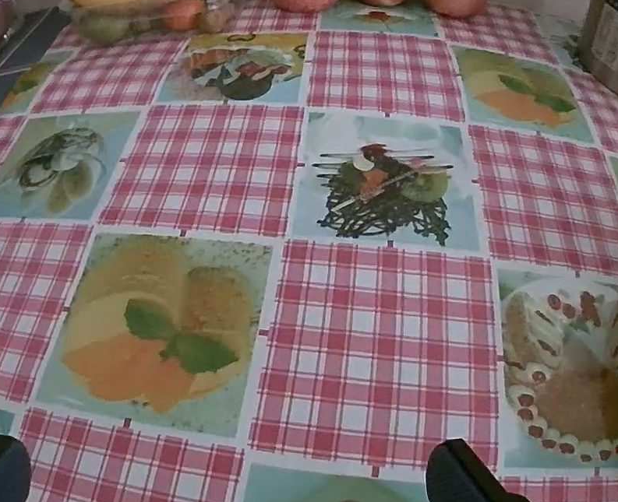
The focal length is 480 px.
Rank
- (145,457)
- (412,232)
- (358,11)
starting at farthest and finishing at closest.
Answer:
(358,11) > (412,232) > (145,457)

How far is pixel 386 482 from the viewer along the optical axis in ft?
0.671

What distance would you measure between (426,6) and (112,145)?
0.375m

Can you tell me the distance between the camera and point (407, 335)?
0.823 ft

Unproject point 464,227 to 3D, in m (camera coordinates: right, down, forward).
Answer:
(0.099, -0.016, 0.293)

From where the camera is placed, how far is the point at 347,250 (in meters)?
0.283

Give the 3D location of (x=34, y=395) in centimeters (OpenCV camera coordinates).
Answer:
(-15.0, 7.9, 22.4)

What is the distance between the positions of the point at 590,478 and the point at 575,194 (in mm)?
199

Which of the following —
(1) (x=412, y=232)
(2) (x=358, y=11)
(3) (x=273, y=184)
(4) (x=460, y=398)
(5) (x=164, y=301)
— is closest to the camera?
(4) (x=460, y=398)

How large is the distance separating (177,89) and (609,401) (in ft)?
1.275

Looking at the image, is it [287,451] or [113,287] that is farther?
[113,287]

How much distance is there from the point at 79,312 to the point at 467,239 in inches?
9.44

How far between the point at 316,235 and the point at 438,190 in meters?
0.092

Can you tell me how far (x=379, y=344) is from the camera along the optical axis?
24.8cm

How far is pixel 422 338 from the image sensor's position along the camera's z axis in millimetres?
250

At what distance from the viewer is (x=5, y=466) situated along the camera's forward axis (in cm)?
7.6

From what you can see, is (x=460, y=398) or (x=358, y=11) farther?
(x=358, y=11)

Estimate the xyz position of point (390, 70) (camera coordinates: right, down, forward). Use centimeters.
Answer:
(7.4, -15.5, 38.9)

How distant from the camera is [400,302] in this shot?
263mm

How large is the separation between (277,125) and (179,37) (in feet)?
0.600

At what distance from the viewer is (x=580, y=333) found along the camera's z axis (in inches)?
9.87

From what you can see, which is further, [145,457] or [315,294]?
[315,294]

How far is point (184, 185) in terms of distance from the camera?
12.40 inches
